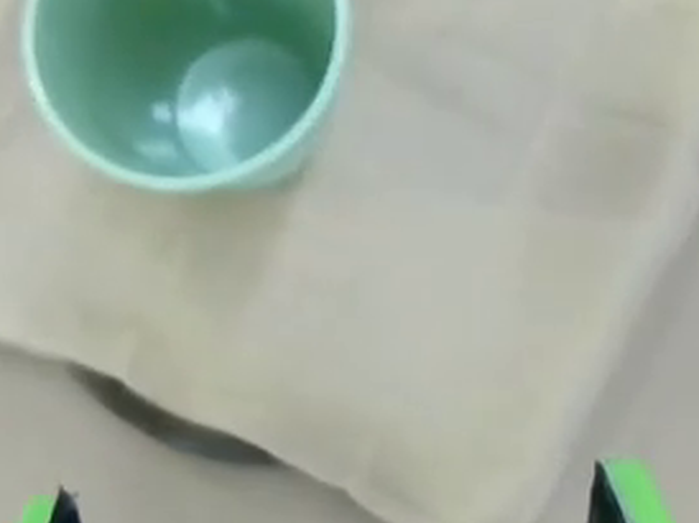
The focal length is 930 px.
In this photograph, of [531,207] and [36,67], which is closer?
[36,67]

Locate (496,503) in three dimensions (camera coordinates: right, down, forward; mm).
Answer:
(61, 99, 370)

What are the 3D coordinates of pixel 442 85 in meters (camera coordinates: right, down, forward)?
(0.040, -0.074, 0.385)

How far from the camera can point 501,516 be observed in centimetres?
36.9

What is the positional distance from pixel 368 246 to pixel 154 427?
0.379ft

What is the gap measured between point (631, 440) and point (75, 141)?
283 mm

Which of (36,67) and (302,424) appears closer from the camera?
(36,67)

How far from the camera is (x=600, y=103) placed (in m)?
0.381

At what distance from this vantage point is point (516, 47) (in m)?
0.385

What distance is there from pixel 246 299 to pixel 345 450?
0.246 ft

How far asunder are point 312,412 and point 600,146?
0.164m

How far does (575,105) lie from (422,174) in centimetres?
7.2

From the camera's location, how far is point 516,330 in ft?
1.252

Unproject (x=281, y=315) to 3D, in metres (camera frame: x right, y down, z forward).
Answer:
(-0.028, 0.022, 0.385)

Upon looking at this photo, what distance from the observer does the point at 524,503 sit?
1.222 ft

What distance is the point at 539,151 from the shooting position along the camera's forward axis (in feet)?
1.261

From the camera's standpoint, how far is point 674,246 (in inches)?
15.14

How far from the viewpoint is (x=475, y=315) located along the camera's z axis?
38.4 centimetres

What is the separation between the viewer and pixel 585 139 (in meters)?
0.381

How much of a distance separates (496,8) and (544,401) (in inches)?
6.54

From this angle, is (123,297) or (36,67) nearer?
(36,67)
